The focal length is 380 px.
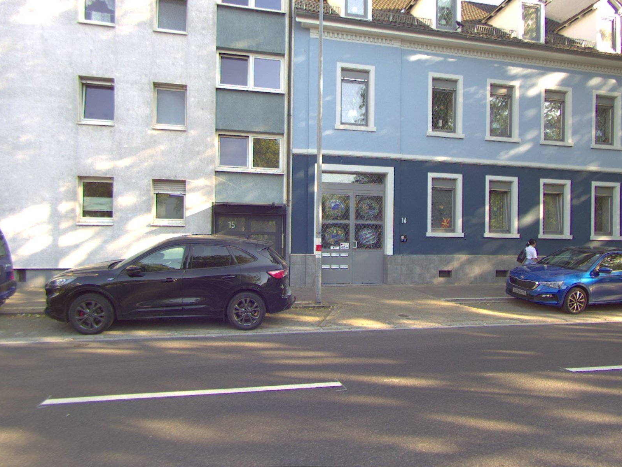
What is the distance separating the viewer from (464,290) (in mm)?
11140

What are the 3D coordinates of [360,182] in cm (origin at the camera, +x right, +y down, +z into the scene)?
(165, -163, 1284)

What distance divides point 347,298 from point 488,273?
665 centimetres

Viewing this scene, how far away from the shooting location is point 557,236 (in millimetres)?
14454

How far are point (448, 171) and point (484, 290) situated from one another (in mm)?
4199

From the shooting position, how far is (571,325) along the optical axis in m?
7.73

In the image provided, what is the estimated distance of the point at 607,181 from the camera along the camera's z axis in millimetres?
14929

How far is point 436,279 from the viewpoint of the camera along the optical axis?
520 inches

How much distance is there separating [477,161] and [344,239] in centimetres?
559

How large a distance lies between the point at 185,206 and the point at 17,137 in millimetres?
4797

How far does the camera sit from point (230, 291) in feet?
23.9

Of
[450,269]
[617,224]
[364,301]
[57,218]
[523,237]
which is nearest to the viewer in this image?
[364,301]

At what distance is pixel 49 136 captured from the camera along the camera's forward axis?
10633 millimetres

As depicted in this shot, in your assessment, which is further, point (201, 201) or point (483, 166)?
point (483, 166)

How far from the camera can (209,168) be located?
11.6 m

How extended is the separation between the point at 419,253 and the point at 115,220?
965 centimetres

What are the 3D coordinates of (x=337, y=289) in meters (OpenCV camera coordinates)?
(0.74, 1.55, 11.01)

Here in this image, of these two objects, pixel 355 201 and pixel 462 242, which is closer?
pixel 355 201

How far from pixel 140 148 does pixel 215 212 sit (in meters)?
2.79

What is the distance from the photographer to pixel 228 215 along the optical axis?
12.0 metres

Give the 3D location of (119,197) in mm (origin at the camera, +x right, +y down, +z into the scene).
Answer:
(-5565, -998, 11015)

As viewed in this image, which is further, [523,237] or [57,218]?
[523,237]

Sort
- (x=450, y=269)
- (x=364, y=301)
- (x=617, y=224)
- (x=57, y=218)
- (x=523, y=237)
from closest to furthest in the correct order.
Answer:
1. (x=364, y=301)
2. (x=57, y=218)
3. (x=523, y=237)
4. (x=450, y=269)
5. (x=617, y=224)
